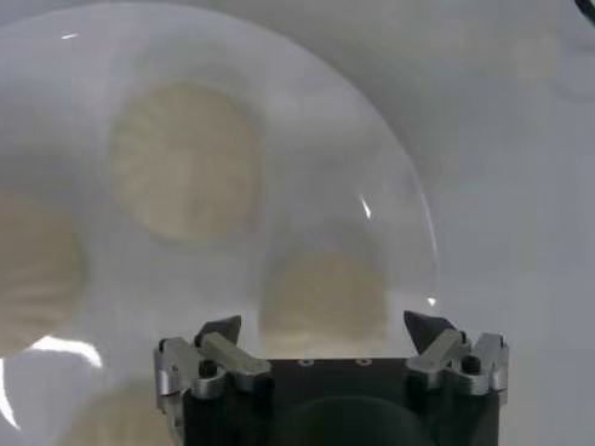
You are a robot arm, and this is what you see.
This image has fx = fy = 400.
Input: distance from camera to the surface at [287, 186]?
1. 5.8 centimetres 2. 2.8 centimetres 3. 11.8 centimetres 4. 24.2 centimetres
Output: 4
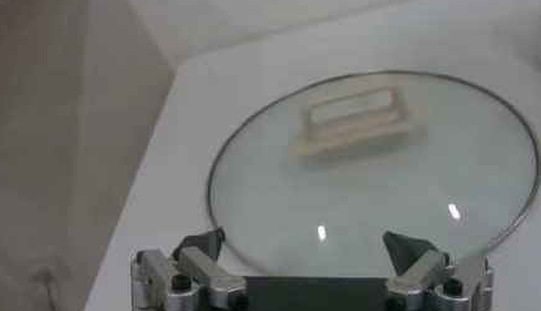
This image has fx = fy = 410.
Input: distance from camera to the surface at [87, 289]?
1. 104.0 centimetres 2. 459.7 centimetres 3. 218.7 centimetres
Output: 1
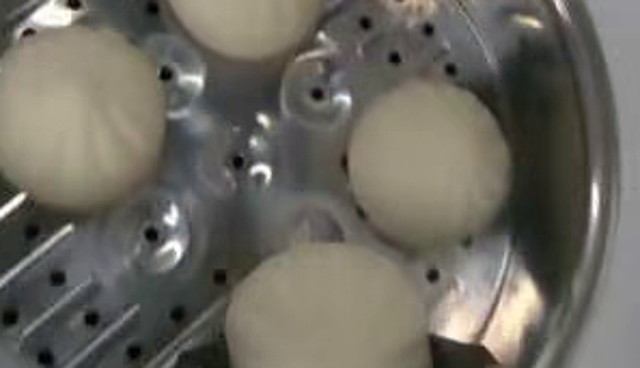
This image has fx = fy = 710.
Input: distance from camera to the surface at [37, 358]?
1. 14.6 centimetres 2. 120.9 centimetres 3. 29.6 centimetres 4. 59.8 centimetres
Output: 3
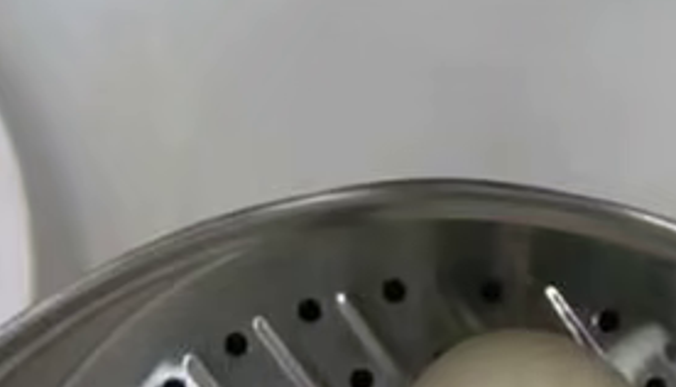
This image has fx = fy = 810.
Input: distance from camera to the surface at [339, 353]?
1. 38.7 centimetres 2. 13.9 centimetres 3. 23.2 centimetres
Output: 3
